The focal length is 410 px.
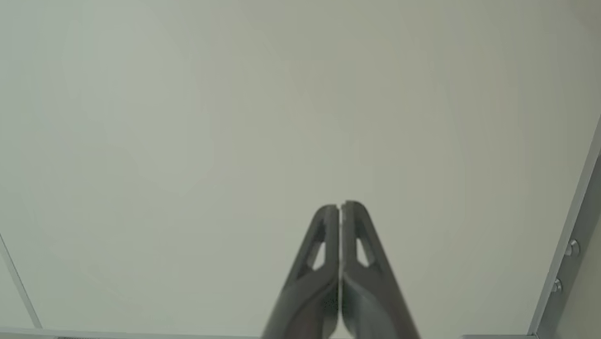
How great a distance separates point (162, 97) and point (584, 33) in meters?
0.714

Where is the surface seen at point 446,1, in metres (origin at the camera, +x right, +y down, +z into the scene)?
(0.228, -0.263, 0.617)

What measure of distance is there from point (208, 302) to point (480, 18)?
2.610 feet

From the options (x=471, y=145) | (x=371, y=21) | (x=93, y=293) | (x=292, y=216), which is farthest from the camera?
(x=93, y=293)

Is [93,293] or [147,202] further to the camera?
[93,293]

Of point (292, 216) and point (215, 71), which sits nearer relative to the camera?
point (215, 71)

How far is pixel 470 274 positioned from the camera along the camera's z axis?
0.836m

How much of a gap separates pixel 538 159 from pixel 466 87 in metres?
0.204

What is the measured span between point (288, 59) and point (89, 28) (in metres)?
0.323

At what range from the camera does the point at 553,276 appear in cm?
82.2

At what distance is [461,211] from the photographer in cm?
77.1

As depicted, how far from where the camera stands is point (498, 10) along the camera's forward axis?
24.15 inches

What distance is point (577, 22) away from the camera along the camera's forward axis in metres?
0.606

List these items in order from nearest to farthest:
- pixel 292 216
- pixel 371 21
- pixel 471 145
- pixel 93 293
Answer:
1. pixel 371 21
2. pixel 471 145
3. pixel 292 216
4. pixel 93 293

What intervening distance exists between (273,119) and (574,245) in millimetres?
725

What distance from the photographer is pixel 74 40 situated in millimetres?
695

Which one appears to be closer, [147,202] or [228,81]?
[228,81]

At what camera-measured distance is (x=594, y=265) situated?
776 millimetres

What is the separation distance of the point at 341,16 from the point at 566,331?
0.859 m

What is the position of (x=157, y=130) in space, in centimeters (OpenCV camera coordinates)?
(-25.7, -7.1, 75.7)

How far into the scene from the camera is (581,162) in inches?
27.75

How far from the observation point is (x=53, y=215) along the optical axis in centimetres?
85.9

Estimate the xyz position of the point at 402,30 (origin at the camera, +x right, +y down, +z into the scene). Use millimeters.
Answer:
(165, -224, 642)
